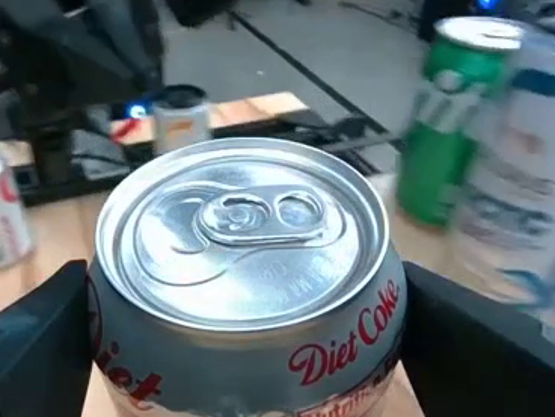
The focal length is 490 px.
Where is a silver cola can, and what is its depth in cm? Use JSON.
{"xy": [249, 277], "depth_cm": 8.0}
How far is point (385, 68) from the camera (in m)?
2.994
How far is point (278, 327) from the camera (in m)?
0.072
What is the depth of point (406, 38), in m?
3.439
